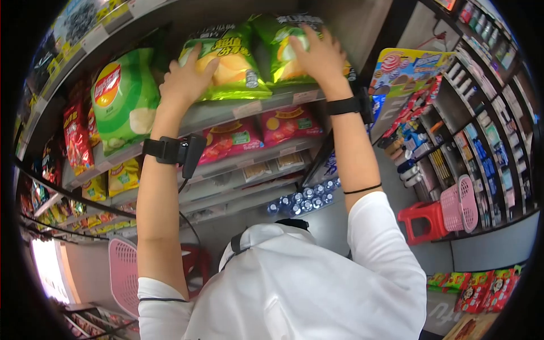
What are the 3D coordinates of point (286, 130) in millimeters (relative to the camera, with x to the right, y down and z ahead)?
(22, -101, 530)

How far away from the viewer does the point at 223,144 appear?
0.48 metres

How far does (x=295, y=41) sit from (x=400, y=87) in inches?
10.28

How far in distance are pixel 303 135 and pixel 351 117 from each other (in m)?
0.29

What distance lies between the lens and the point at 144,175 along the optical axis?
18.4cm

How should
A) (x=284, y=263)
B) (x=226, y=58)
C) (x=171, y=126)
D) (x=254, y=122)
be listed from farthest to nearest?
(x=254, y=122), (x=226, y=58), (x=284, y=263), (x=171, y=126)

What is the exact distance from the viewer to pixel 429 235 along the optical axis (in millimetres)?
958

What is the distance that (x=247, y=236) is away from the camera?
39.8 centimetres

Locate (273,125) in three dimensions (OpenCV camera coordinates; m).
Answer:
(-0.018, -0.116, 0.520)

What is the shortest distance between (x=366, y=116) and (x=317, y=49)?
14.7 centimetres

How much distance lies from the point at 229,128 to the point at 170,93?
0.913ft

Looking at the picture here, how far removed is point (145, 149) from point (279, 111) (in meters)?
0.42

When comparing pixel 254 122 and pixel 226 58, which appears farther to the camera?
pixel 254 122

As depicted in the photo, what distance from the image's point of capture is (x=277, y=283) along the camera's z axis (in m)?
0.19

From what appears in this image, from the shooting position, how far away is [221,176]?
28.67 inches

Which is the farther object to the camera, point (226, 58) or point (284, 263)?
point (226, 58)

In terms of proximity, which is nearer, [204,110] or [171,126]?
[171,126]

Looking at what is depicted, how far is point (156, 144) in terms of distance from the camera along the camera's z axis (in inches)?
7.48

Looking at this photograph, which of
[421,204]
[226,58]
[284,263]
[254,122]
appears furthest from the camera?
[421,204]

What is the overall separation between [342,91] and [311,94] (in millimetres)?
98

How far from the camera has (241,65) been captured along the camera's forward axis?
0.910 ft

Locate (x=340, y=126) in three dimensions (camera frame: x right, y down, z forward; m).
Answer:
(0.103, -0.063, 0.278)

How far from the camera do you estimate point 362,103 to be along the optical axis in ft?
0.88
